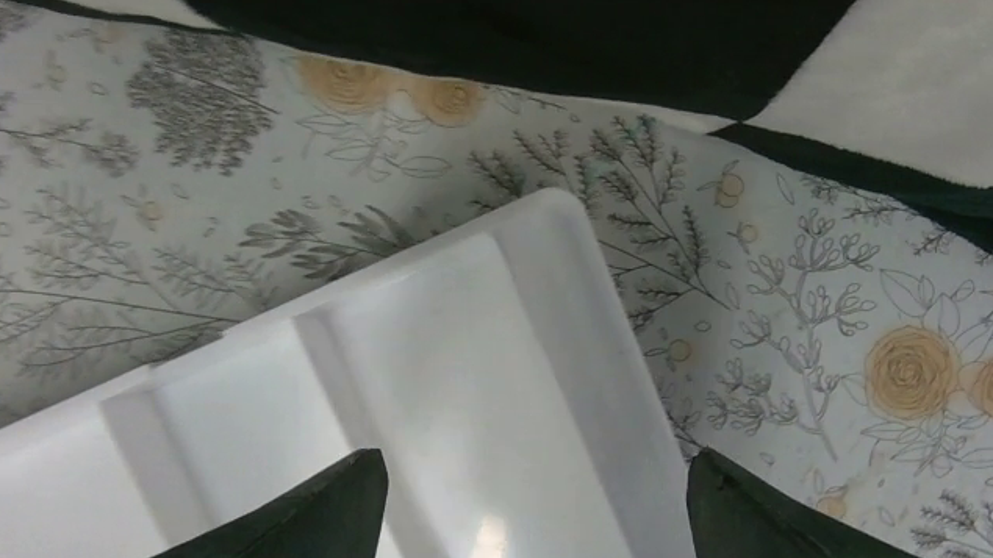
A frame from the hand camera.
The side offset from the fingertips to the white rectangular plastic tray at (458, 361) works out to 31 millimetres left.
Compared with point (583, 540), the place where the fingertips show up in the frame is higher.
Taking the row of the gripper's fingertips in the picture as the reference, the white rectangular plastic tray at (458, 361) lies above it.
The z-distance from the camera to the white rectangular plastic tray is 279 millimetres.
